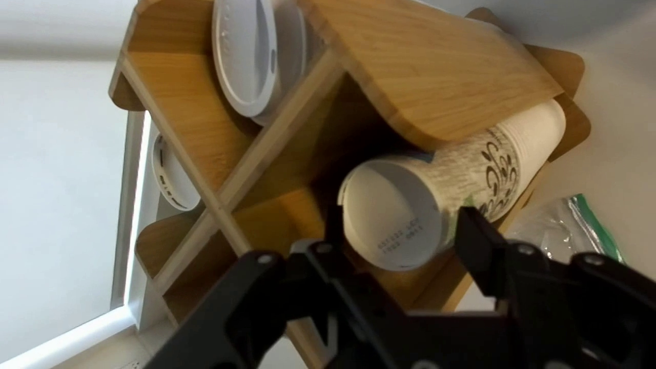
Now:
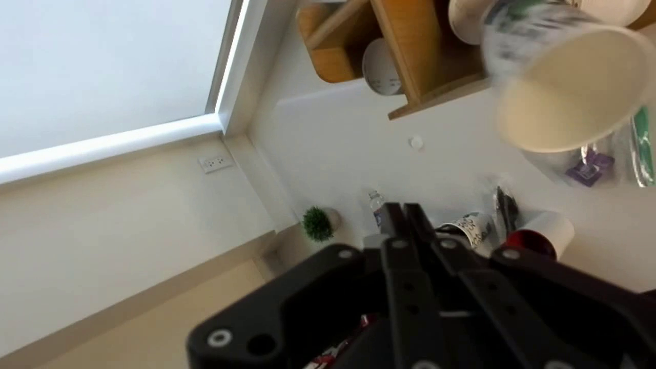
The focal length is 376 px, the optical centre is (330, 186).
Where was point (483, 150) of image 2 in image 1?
hidden
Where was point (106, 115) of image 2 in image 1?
out of view
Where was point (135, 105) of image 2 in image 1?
[6, 329]
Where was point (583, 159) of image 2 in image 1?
hidden
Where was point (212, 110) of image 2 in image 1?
[120, 303]
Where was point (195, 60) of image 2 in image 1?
[85, 256]
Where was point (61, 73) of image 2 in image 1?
out of view
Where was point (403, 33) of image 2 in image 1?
hidden
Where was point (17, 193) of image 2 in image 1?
out of view
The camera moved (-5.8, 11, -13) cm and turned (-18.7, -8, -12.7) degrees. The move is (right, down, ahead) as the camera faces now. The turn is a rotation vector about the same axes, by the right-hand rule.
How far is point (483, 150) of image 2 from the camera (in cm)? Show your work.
Match in image 1: hidden, so can't triangulate
Depth ~ 78.2 cm
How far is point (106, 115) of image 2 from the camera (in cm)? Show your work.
Match in image 1: out of view, so can't triangulate
Depth ~ 113.1 cm
